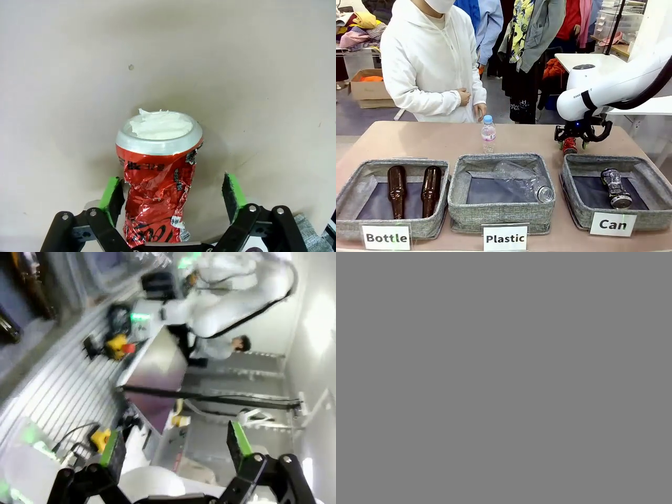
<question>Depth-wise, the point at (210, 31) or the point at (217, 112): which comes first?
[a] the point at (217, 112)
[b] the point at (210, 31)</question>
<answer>b</answer>
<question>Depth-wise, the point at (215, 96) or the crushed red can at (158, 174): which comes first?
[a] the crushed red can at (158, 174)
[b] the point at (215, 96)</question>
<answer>a</answer>
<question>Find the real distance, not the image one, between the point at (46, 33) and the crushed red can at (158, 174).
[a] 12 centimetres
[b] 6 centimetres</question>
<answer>a</answer>
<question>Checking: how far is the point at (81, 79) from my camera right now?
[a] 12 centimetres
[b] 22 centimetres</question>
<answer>a</answer>
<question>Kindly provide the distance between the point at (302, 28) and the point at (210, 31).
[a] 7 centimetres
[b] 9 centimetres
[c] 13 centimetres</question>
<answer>b</answer>
